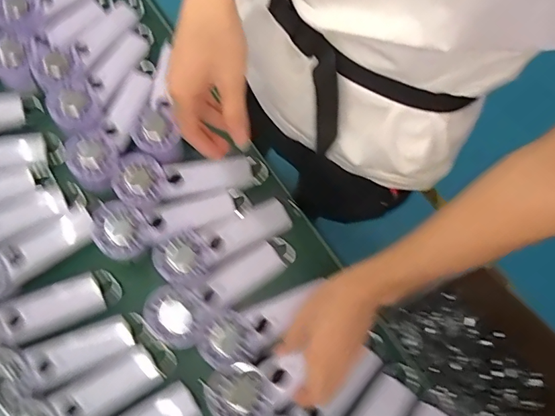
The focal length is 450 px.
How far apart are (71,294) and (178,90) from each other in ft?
1.070

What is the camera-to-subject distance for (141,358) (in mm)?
550

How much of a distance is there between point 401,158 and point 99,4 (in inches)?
19.85

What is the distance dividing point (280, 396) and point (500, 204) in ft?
0.949

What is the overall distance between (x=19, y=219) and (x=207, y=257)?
9.78 inches

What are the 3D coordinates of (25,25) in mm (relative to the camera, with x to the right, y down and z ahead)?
(-349, -254, 590)

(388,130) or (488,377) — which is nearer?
(388,130)

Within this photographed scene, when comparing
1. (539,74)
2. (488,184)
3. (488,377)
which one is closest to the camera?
(539,74)

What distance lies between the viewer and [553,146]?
0.375 meters

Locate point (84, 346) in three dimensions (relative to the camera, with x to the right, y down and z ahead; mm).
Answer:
(-232, 164, 540)

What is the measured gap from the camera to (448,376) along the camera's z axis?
1.096 metres

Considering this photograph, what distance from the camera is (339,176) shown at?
80.5 centimetres

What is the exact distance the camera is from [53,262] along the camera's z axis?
566 mm

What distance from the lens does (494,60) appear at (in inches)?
13.08

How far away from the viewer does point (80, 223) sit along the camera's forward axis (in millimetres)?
582

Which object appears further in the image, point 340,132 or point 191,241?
point 191,241

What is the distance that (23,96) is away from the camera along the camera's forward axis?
1.999ft

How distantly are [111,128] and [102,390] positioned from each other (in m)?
0.324

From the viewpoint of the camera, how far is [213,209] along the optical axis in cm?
58.8

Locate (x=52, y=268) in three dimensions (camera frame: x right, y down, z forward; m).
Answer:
(-0.292, 0.076, 0.572)

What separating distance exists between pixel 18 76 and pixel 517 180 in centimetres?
60.7

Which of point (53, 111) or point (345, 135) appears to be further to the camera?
point (53, 111)

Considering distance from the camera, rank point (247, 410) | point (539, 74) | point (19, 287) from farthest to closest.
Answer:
point (19, 287), point (247, 410), point (539, 74)
